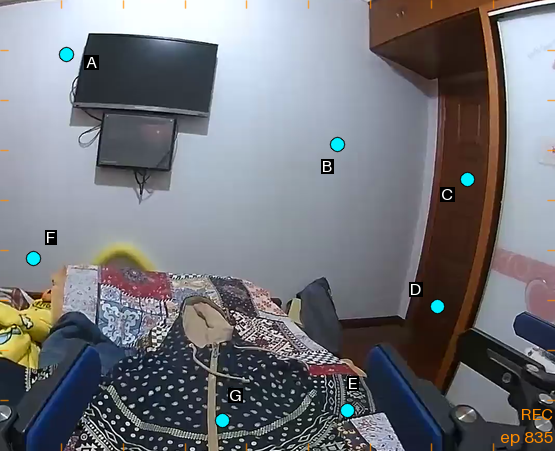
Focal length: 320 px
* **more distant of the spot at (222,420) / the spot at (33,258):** spot at (33,258)
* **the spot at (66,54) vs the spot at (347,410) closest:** spot at (347,410)
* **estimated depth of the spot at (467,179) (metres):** 1.89
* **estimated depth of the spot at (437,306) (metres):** 2.05
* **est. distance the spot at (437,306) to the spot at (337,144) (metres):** 1.32
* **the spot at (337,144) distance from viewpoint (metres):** 1.93
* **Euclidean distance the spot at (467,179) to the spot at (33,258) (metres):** 2.69
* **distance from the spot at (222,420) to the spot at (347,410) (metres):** 0.23
